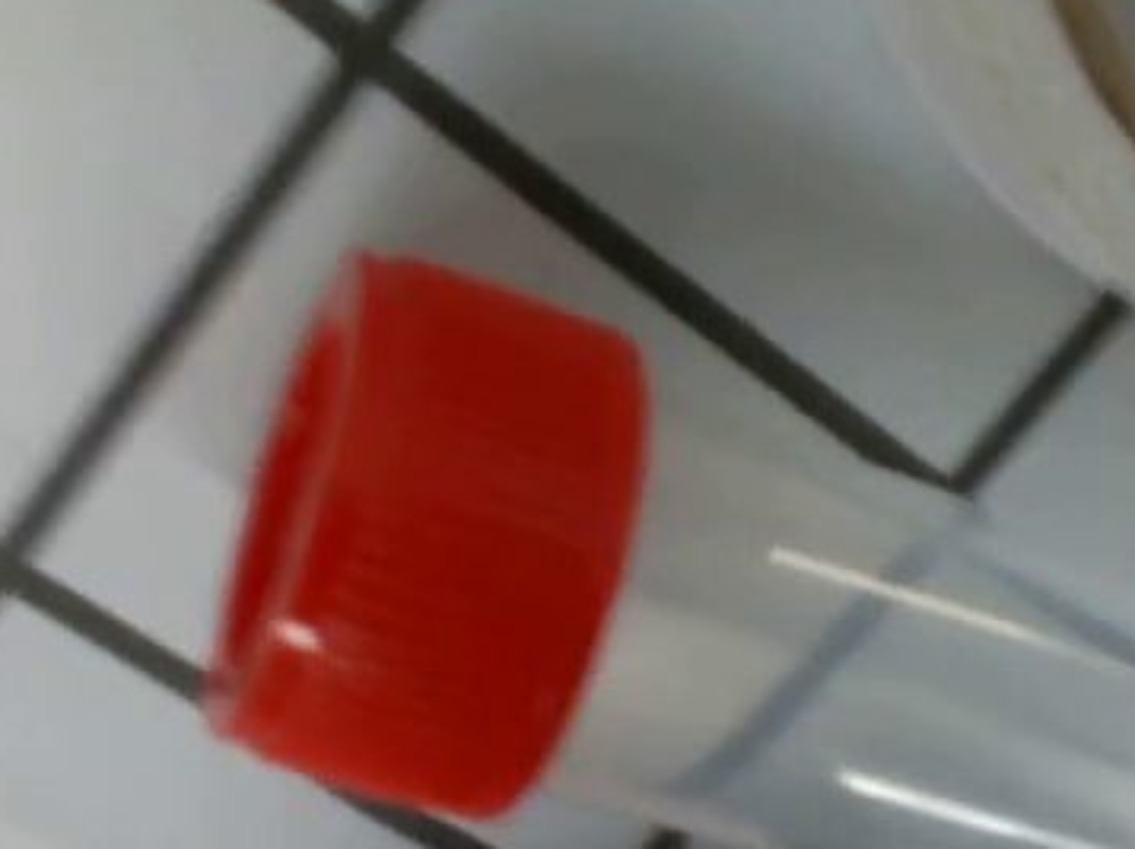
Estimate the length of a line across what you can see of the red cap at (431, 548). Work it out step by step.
Actual span ≈ 2.7 cm
Edges: (354, 789), (514, 293)
Apparent span = √((514 − 354)² + (789 − 293)²) = 521 px
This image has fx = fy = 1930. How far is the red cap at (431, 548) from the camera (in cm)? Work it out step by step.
Distance from the camera = focal length × actual span ÷ apparent span = 1930 × 2.7 ÷ 521 = 10.0 cm
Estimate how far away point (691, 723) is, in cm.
13.0
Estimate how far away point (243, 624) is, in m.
0.11
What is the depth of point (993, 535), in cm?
12.8
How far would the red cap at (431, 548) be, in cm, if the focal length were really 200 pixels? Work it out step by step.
Distance from the camera = focal length × actual span ÷ apparent span = 200 × 2.7 ÷ 521 = 1.0 cm
